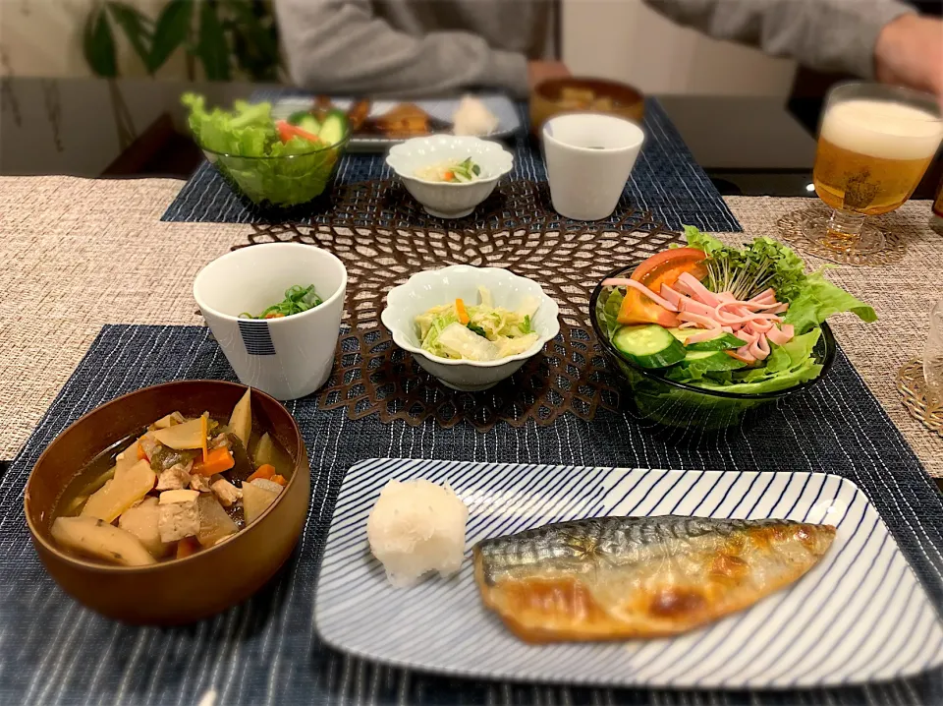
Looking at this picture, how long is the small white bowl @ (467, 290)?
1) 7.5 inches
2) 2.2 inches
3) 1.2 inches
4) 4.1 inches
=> 4)
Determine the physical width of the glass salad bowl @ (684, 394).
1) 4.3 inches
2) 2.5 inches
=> 1)
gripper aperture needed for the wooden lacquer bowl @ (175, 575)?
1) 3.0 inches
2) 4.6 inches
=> 2)
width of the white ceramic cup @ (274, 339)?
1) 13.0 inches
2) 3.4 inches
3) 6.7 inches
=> 2)
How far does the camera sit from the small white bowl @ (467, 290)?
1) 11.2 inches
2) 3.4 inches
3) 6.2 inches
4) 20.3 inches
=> 4)
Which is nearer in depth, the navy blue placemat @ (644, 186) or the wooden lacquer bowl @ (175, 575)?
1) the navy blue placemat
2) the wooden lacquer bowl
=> 2)
